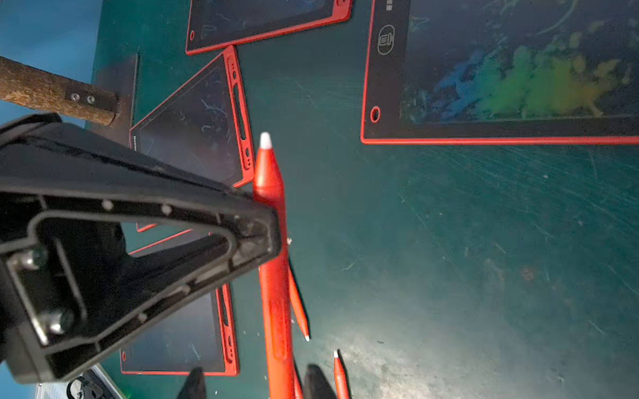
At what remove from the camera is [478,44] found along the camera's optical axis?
250 millimetres

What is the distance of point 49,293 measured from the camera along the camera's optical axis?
0.285ft

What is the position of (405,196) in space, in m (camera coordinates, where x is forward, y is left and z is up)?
(0.267, -0.057, 0.003)

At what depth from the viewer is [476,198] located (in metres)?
0.245

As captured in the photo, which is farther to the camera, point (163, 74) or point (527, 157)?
point (163, 74)

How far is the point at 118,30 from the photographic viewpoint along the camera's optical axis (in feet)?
1.706

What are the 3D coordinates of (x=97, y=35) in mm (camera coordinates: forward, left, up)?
(562, 393, 274)

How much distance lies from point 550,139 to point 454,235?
0.070 meters

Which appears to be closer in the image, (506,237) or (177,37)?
(506,237)

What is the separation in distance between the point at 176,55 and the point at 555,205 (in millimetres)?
408

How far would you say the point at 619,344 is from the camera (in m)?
0.211

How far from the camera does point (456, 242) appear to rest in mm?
250

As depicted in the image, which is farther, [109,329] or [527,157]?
[527,157]

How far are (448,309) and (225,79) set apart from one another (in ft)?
0.938

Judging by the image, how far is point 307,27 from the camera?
31.9cm

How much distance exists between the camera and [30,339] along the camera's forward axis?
3.38 inches

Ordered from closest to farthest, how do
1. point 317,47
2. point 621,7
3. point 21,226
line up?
point 21,226, point 621,7, point 317,47

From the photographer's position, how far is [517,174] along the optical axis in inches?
9.28

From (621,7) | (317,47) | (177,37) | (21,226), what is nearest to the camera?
(21,226)

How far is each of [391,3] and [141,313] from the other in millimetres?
269

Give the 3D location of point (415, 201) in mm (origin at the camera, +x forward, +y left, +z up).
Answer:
(264, -63, -1)

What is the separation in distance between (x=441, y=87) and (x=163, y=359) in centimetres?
38.5

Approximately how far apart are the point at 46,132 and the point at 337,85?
9.39 inches
